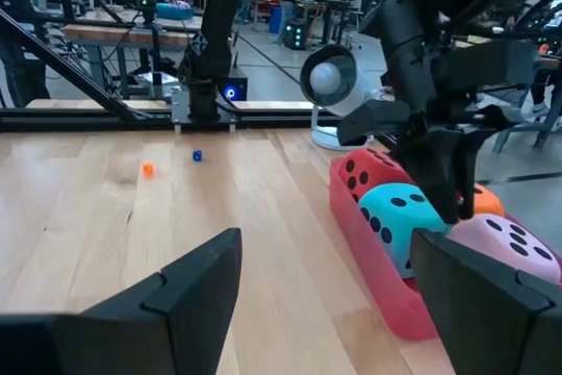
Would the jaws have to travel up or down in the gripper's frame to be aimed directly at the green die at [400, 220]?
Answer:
down
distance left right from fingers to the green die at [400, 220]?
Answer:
9.0 cm to the right
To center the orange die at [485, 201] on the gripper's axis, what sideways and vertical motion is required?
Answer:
20.1 cm to the right, 9.7 cm down
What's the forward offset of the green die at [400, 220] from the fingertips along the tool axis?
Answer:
21.1 cm
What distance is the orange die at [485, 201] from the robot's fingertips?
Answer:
34.0 cm
